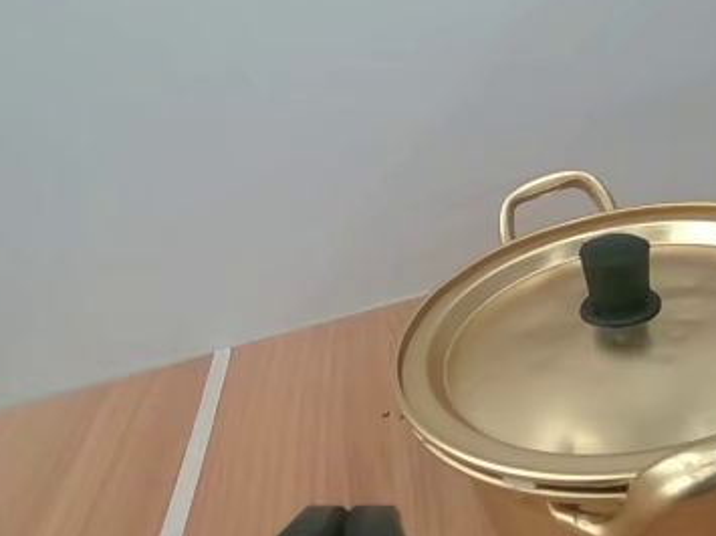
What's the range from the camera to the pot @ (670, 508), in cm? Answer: Approximately 19.1 cm.
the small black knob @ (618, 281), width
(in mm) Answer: About 20 mm across.
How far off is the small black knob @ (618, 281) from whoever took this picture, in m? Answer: It's roughly 0.259 m from the lens.
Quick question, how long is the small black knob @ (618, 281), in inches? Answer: Estimated 1.2 in.
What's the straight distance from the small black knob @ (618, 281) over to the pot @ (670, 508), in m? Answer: approx 0.091 m
